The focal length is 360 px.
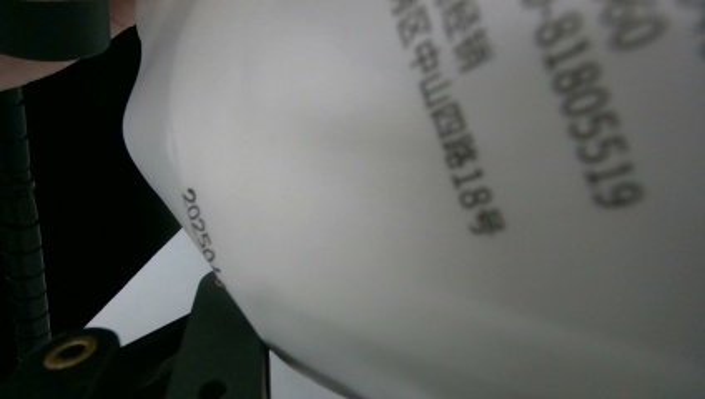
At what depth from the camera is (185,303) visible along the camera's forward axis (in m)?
0.287

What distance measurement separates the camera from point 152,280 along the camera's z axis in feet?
1.137

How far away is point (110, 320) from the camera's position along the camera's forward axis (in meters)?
0.340

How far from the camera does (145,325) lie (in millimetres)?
297

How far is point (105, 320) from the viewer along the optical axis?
1.136ft

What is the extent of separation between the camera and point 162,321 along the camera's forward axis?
28.7cm

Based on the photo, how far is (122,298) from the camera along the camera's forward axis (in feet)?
1.168

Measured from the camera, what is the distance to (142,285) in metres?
0.352

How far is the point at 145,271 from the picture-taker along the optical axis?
37.1 centimetres
